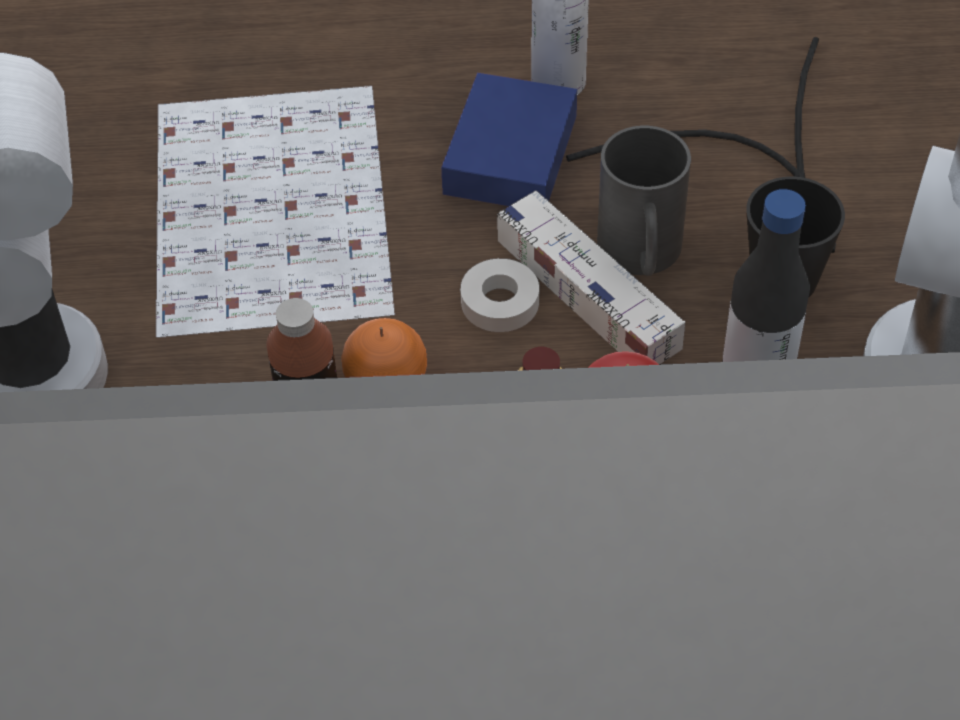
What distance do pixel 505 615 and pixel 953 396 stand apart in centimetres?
30.0

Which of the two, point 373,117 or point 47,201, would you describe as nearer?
point 47,201

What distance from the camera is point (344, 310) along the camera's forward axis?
158.1 centimetres

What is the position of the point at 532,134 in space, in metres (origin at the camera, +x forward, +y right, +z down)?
(1.662, 0.049, -0.210)

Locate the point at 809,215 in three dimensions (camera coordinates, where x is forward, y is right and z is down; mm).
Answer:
(1568, 290, -127)

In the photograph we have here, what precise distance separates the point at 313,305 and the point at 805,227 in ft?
1.450

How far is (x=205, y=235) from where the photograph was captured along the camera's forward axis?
5.381 ft

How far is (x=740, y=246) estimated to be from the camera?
1619mm

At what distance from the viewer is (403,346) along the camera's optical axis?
1.474 metres

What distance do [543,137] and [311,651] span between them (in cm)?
72.1

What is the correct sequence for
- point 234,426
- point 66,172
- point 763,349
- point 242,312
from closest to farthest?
1. point 234,426
2. point 66,172
3. point 763,349
4. point 242,312

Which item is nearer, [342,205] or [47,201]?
[47,201]

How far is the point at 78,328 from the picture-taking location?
1.528 m

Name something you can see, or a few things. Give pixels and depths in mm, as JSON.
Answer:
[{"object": "mug", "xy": [639, 212], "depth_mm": 1536}]

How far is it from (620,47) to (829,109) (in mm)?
219

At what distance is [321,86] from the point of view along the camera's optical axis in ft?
5.781

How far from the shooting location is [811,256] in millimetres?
1512

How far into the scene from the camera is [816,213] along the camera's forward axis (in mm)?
1561
